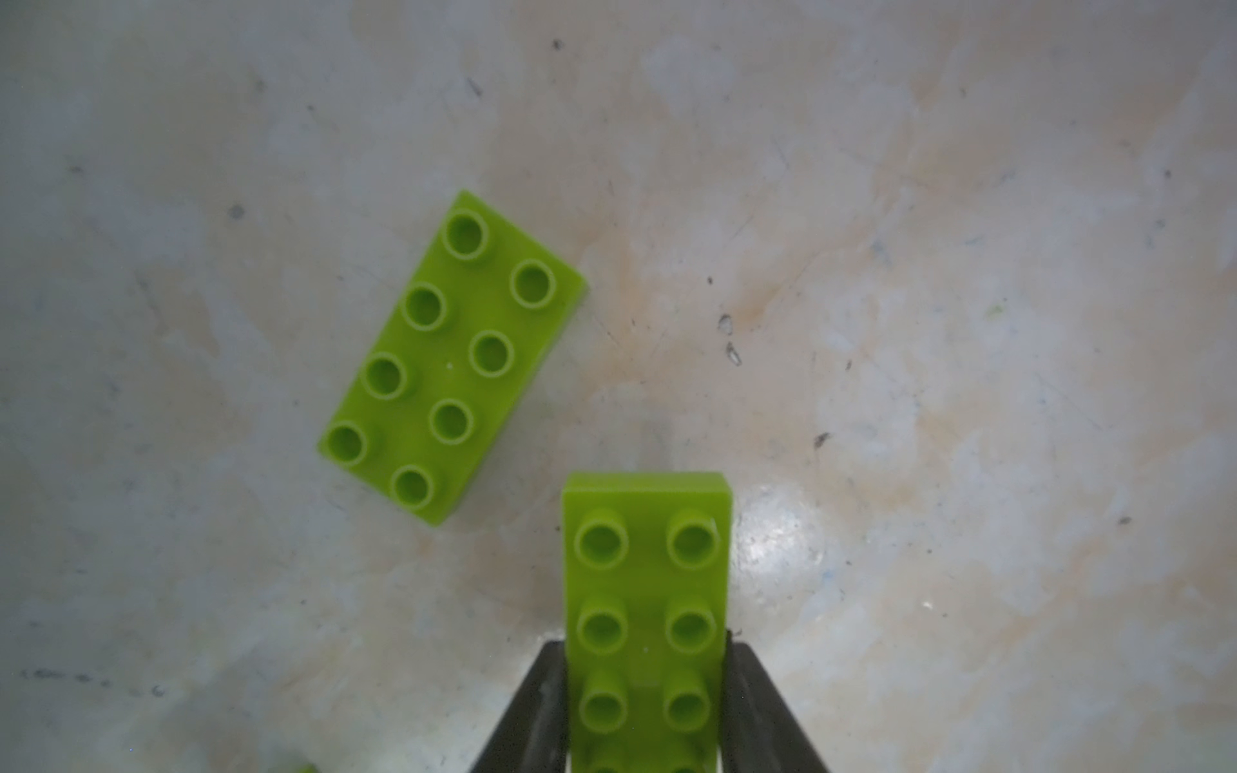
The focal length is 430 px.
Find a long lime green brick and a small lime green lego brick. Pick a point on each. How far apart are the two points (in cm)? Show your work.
Long lime green brick: at (491, 294), depth ~ 8.9 cm
Small lime green lego brick: at (646, 524), depth ~ 7.3 cm
Offset in the image plane ~ 5.1 cm
Depth offset = 8.9 - 7.3 = 1.6 cm
Distance = sqrt(offset in the image plane**2 + depth offset**2) = sqrt(5.1**2 + 1.6**2) = 5.3 cm
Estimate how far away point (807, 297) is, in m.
0.101
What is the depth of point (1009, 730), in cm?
11.7
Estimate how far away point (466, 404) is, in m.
0.089
